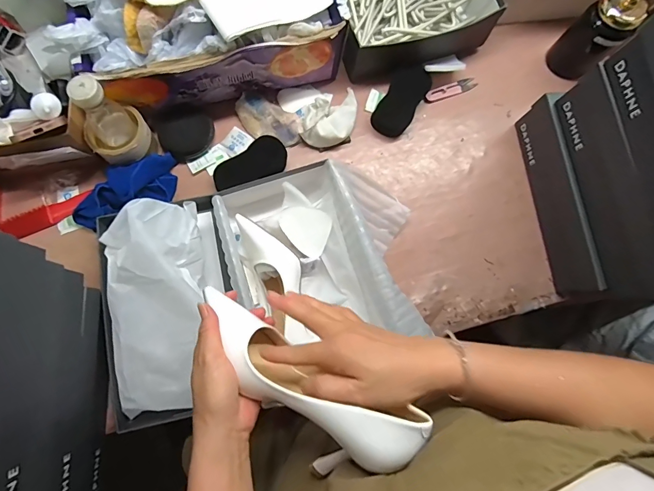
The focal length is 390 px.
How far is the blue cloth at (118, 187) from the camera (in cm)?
63.7
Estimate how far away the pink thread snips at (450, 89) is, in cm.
71.6
